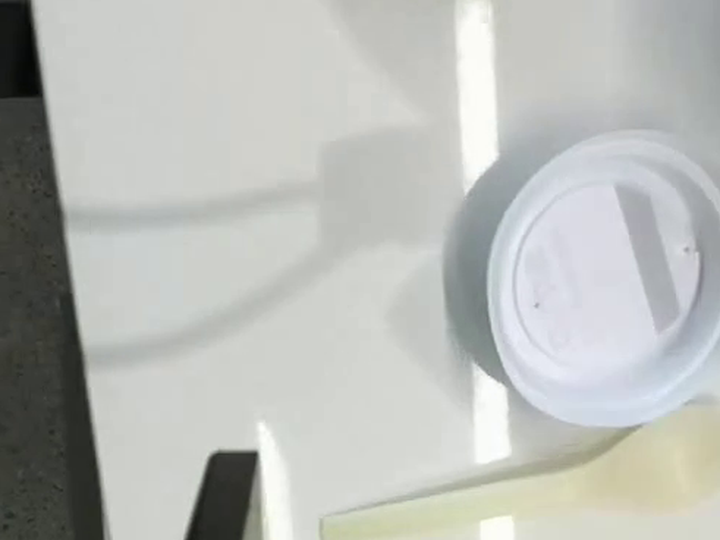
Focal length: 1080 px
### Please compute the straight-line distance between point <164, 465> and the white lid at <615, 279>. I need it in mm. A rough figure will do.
About 157 mm.

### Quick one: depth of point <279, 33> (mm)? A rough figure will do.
About 317 mm.

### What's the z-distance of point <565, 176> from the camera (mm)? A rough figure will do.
About 344 mm.

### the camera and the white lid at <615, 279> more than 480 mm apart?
No.

